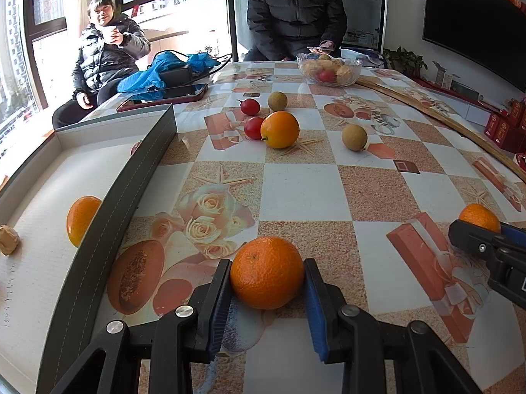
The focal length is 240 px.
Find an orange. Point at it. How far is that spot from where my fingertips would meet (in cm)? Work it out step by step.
Where the fingertips would meet: at (266, 269), depth: about 13.1 cm
Orange: at (266, 274), depth: about 9.8 cm
Ahead = object depth - fingertip depth = 9.8 - 13.1 = -3.3 cm
Right of the fingertips: about 0.0 cm
Down from the fingertips: about -0.6 cm
Total distance = sqrt(ahead^2 + right^2 + down^2) = sqrt((-3.3)^2 + 0.0^2 + (-0.6)^2) = 3.4 cm
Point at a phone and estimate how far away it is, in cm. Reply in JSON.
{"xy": [194, 92], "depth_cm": 34.6}
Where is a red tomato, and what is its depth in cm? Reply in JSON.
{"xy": [253, 125], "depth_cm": 22.1}
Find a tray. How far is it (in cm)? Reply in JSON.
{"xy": [102, 170], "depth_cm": 20.4}
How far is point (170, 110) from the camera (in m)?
0.223
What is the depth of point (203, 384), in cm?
8.4
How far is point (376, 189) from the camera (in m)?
0.177
